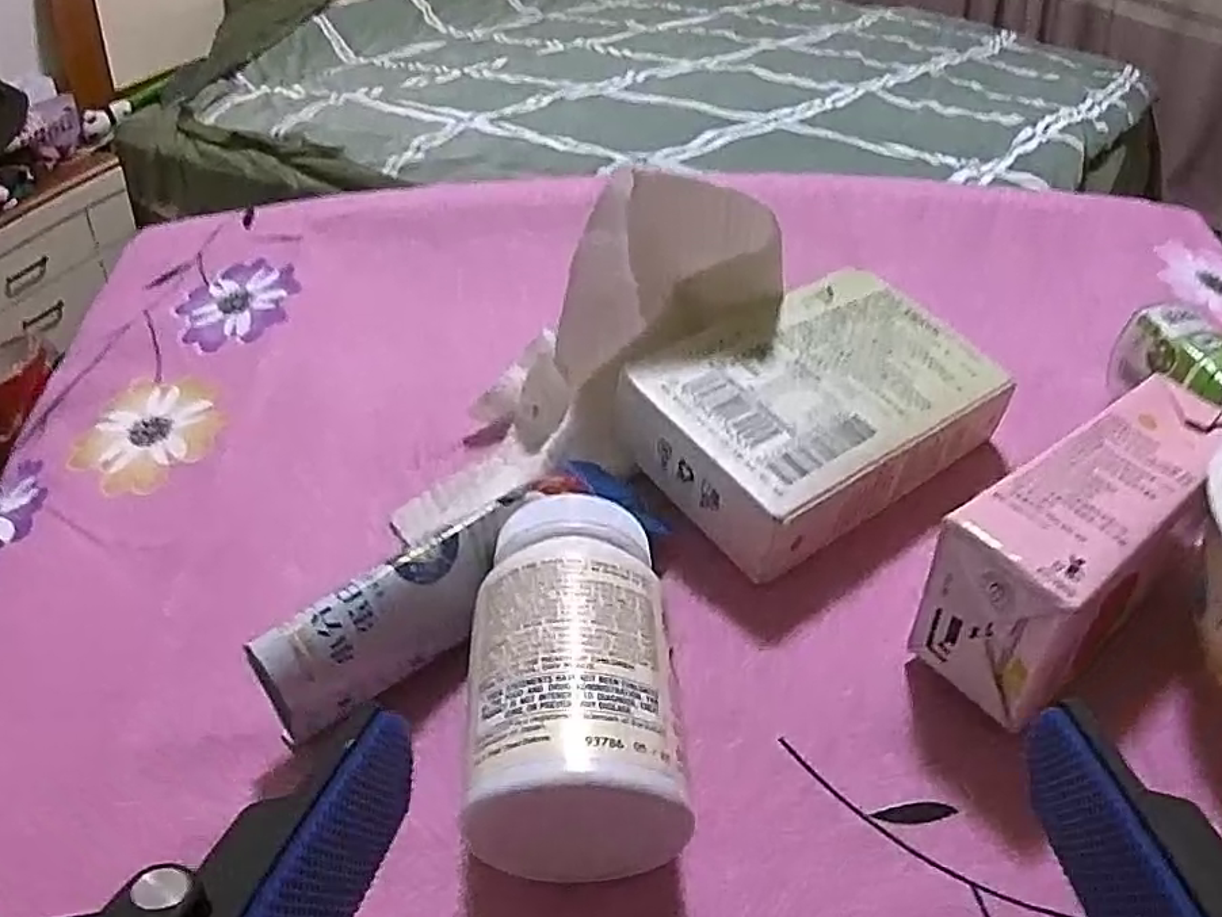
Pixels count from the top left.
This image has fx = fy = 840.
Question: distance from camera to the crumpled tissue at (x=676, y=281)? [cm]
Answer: 26.4 centimeters

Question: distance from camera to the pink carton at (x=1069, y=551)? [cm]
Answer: 17.8 centimeters

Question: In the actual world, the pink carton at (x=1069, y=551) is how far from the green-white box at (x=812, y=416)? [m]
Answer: 0.092 meters

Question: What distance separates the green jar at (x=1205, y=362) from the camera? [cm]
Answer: 26.3 centimeters

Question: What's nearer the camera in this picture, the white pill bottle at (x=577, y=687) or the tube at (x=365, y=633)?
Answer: The white pill bottle

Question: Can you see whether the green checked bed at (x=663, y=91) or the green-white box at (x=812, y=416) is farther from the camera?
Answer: The green checked bed

